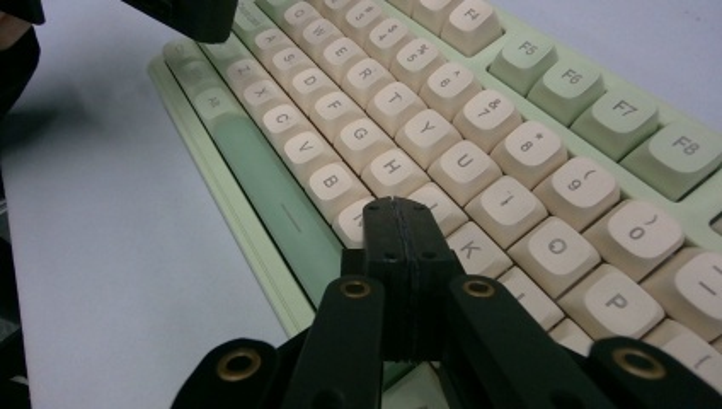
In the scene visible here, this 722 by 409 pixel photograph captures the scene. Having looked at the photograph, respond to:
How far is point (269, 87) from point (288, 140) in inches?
1.27

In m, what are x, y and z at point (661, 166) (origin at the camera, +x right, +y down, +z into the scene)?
(0.086, -0.011, 0.104)

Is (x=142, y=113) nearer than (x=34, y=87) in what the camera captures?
Yes

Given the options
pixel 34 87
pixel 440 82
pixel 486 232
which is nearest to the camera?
pixel 486 232

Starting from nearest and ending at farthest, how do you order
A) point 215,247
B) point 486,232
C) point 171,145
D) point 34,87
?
point 486,232
point 215,247
point 171,145
point 34,87

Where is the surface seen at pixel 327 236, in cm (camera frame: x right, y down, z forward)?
(-1.1, 1.0, 12.0)

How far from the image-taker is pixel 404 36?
15.0 cm

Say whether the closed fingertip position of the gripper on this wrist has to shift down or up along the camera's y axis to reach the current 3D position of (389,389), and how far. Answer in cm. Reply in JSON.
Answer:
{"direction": "down", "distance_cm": 3.9}

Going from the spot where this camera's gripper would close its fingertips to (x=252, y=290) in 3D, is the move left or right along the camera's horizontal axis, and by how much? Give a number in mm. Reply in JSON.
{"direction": "left", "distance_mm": 51}

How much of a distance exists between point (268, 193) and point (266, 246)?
1.9cm

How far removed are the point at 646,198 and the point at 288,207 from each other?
10.9cm

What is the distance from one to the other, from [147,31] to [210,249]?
0.183m

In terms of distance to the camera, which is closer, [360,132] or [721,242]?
[721,242]

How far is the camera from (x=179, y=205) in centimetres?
17.1

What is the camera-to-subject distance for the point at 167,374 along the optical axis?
13.3 cm

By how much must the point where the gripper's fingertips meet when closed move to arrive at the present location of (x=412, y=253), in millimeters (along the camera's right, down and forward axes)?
(2, 3, -38)

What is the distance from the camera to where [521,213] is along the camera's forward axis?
0.109 metres

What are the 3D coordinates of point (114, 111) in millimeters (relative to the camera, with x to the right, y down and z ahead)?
(-141, -53, 212)

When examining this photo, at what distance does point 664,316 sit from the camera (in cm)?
9.4

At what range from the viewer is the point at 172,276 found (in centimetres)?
15.3

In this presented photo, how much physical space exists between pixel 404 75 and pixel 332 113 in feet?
0.104

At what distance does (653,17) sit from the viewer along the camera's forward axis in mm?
180

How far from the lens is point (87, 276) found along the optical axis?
160 mm

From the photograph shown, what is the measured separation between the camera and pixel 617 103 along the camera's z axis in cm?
11.3

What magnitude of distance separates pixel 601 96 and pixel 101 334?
20.2cm

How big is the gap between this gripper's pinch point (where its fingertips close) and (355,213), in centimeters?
1.4

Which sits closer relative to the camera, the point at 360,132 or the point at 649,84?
the point at 360,132
